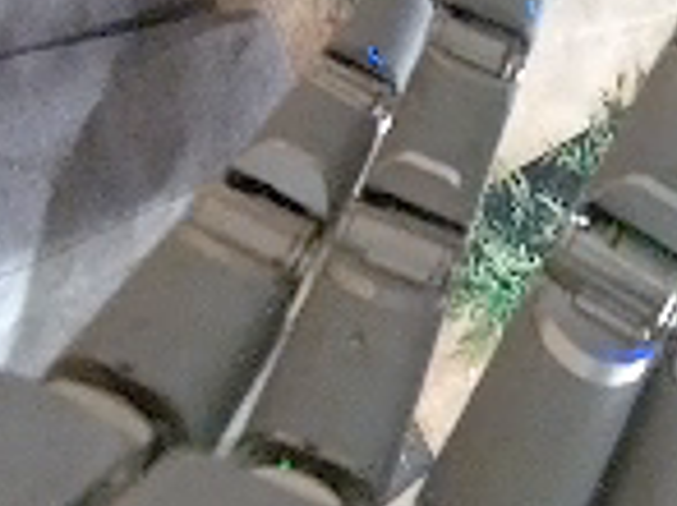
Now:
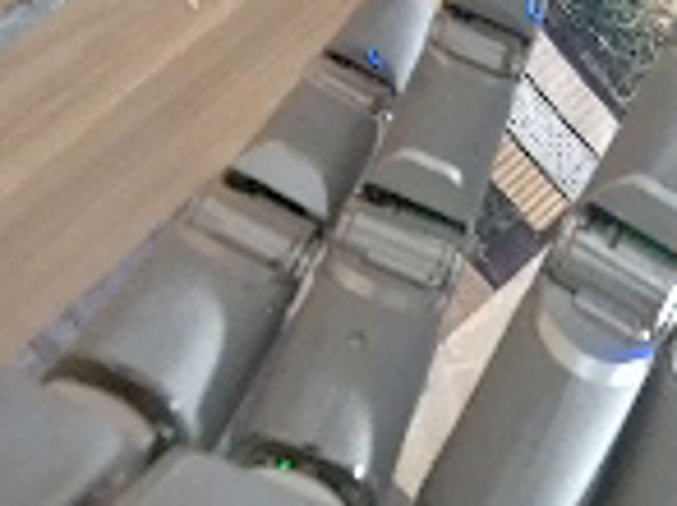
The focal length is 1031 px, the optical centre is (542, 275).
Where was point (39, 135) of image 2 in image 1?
out of view
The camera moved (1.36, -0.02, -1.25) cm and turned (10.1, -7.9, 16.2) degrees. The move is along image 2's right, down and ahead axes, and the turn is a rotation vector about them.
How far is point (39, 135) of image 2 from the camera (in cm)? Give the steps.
Match in image 1: out of view, so can't triangulate
Depth ≈ 35.3 cm
